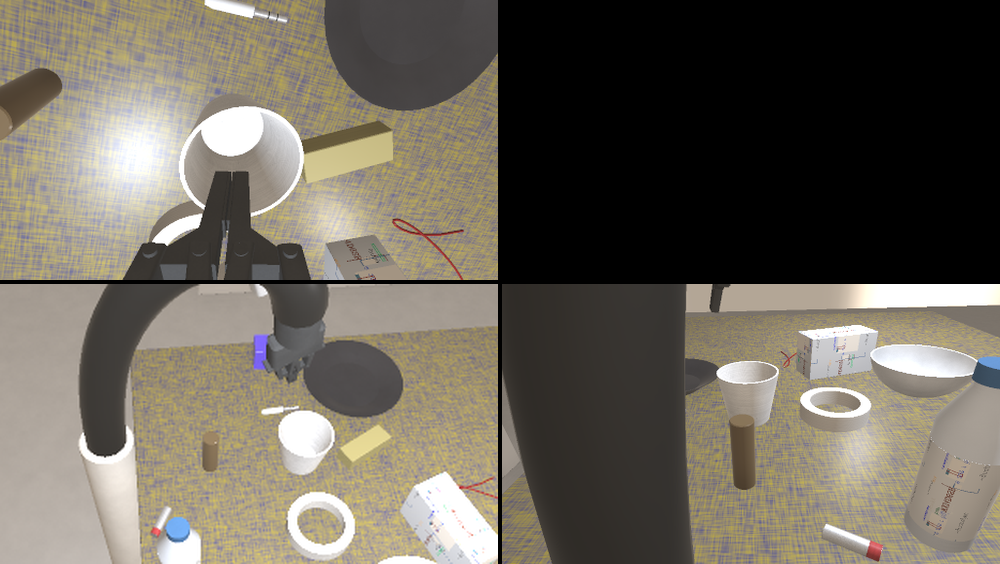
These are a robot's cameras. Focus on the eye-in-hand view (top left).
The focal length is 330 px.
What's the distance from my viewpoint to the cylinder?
19.3 centimeters
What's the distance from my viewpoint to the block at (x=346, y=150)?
31.5 centimeters
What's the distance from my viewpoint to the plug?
26.6 centimeters
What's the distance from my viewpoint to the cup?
31.8 centimeters
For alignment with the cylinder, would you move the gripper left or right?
left
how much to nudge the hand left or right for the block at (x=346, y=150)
right by 8.9 centimeters
